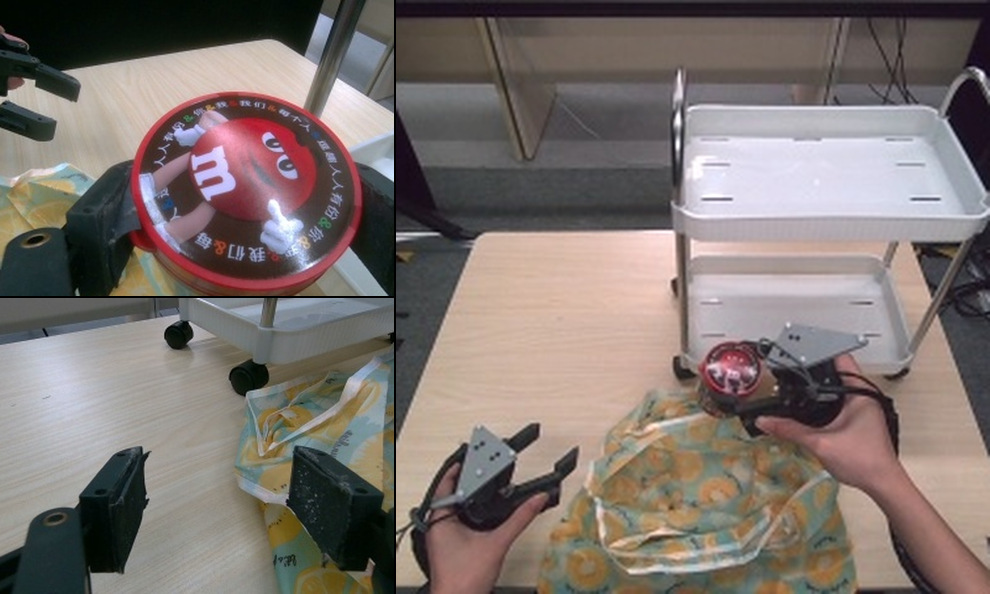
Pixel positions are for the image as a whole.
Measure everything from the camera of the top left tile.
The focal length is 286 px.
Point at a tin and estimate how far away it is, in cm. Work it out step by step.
Location: (242, 197)
Edge pixels: (173, 110), (310, 284)
Size in pixels = √((310 - 173)² + (284 - 110)²) = 221 px
Real size ≈ 6.3 cm
Depth = focal length · real size / size in pixels = 286 · 6.3 / 221 = 8.2 cm
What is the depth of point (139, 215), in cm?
7.4
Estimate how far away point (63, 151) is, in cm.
33.6
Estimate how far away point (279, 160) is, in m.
0.083
